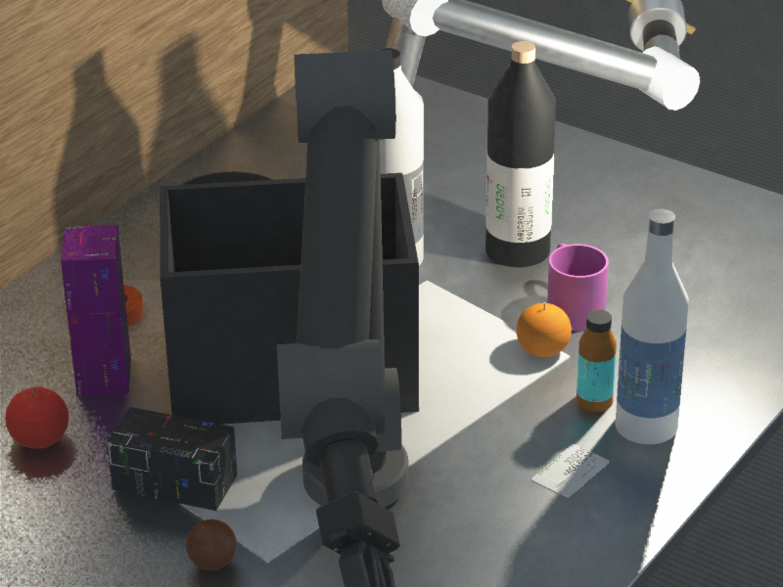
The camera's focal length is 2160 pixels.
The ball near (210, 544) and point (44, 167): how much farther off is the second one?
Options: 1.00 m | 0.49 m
0.49 m
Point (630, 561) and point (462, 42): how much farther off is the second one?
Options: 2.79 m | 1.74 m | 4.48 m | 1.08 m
2.79 m
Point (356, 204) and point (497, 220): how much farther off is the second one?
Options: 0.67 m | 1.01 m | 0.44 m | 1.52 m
0.67 m
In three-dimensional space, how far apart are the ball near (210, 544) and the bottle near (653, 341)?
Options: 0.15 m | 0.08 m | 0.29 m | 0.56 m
0.56 m
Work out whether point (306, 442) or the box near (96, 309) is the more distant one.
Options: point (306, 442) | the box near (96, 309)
the box near (96, 309)
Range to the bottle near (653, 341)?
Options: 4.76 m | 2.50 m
2.50 m
